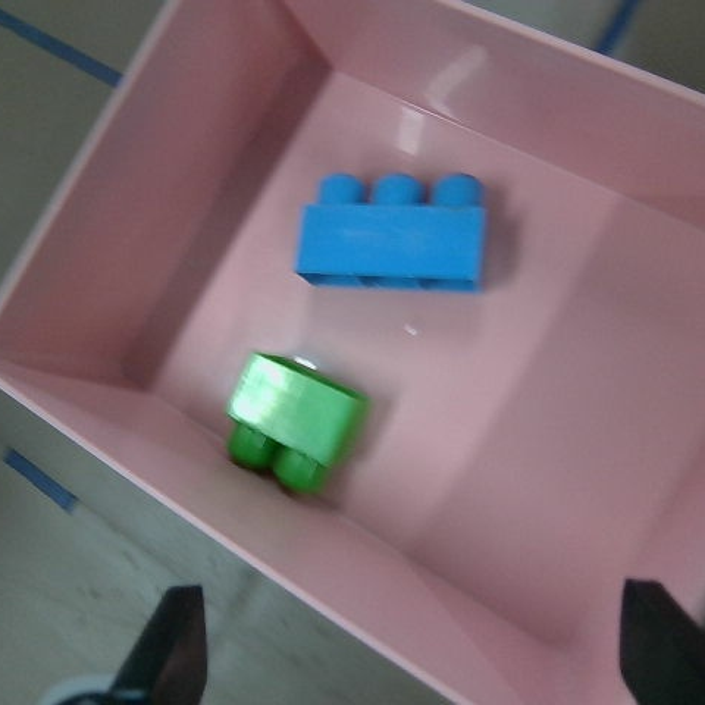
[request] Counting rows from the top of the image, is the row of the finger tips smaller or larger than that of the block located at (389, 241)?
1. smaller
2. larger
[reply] 2
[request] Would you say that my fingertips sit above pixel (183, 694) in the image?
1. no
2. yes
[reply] 2
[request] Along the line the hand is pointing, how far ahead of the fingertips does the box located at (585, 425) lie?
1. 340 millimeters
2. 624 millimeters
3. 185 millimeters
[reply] 3
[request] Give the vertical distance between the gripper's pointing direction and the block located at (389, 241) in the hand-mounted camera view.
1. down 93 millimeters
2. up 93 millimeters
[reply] 2
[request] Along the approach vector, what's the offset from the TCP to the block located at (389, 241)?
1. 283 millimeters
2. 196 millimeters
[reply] 2
